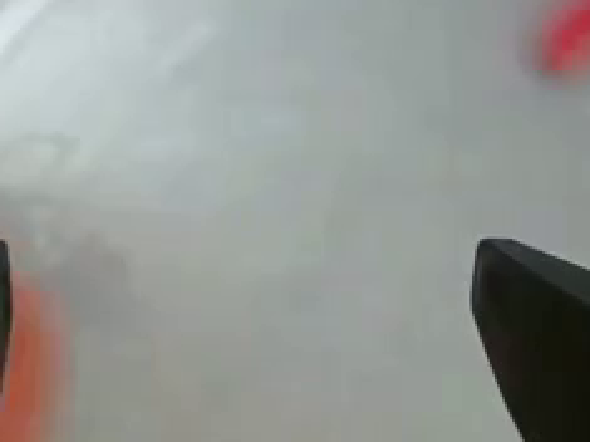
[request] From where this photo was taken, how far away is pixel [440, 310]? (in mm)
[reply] 313 millimetres
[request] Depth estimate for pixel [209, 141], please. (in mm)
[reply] 280 millimetres
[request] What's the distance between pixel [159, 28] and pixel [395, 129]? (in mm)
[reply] 95 millimetres
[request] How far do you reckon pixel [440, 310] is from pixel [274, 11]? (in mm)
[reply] 125 millimetres
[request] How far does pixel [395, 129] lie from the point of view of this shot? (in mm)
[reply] 308 millimetres
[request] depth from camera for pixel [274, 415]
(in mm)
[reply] 288 millimetres
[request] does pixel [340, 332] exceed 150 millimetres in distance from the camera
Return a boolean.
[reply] true
